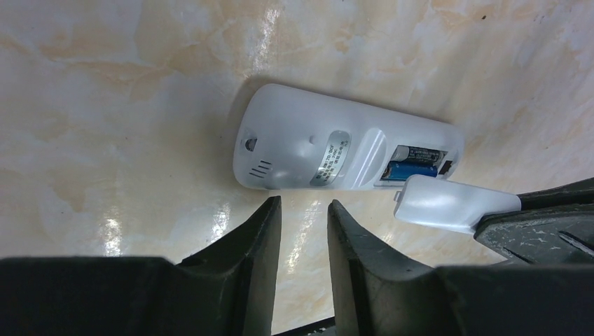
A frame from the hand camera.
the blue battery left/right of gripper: right
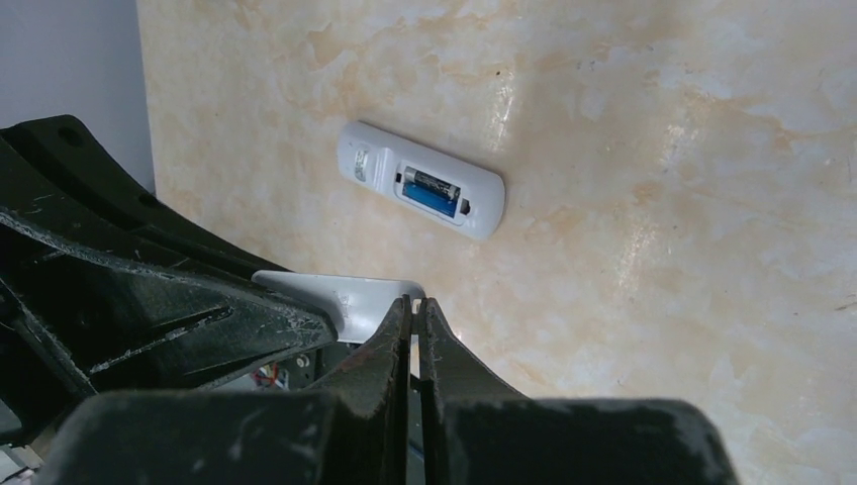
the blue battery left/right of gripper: right
